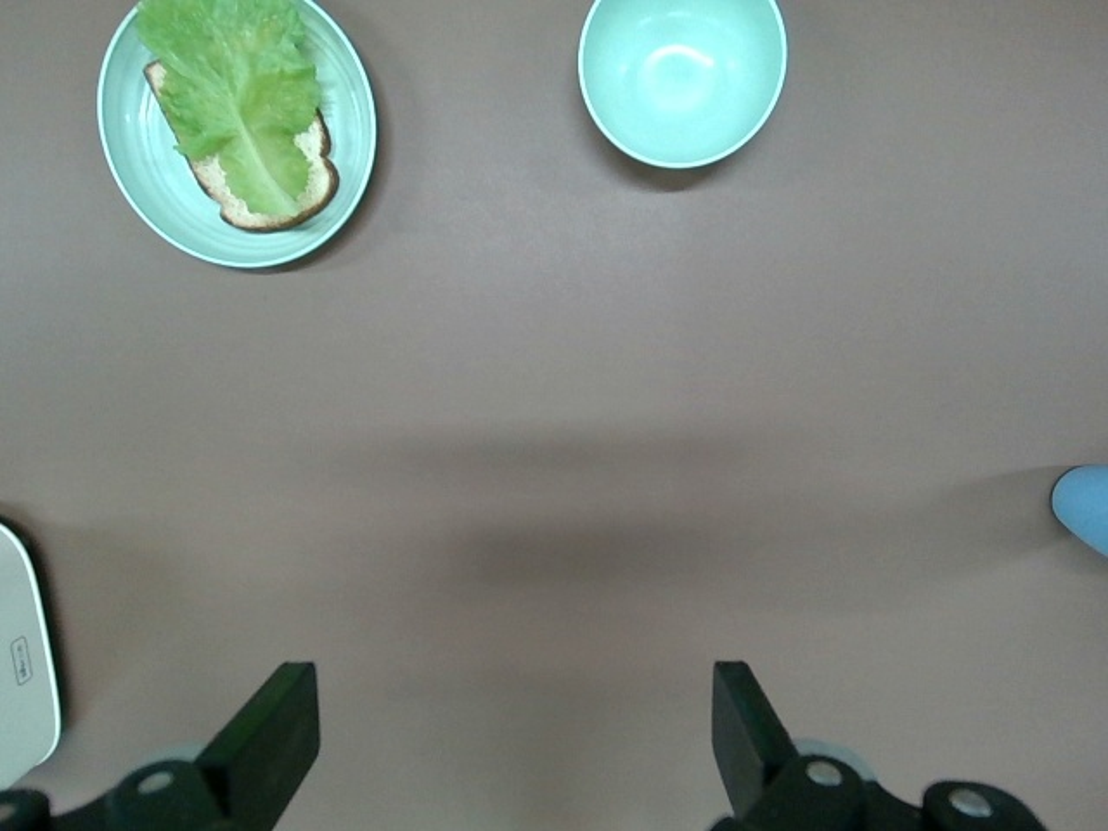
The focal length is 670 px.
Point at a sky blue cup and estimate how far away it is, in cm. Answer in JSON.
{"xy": [1079, 501], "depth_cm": 49.9}
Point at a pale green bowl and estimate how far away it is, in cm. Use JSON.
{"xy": [682, 77], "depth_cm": 47.4}
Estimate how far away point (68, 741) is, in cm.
60.0
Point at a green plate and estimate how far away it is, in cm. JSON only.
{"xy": [151, 173], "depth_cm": 49.2}
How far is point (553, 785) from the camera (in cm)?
59.6
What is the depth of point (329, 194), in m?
0.491
